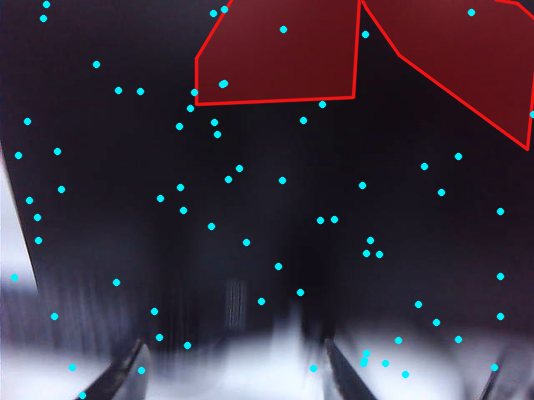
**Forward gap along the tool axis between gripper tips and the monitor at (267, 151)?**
23.2 centimeters

